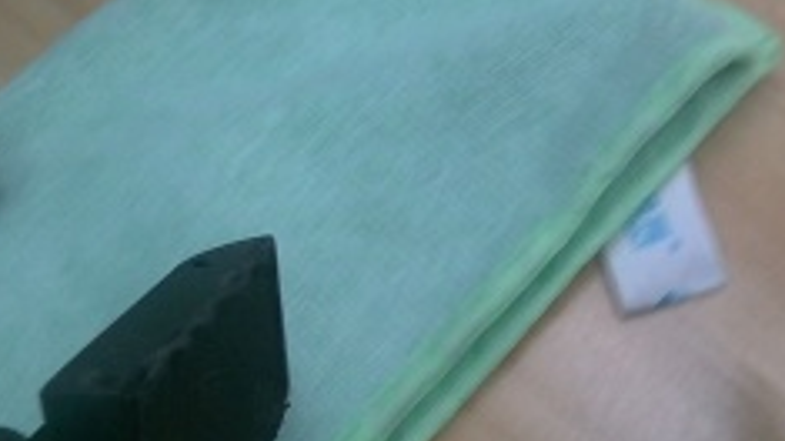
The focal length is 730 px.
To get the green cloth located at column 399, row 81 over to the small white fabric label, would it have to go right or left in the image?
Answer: Right
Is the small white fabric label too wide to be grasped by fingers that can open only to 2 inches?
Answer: No
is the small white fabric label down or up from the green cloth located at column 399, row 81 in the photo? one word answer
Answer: Down
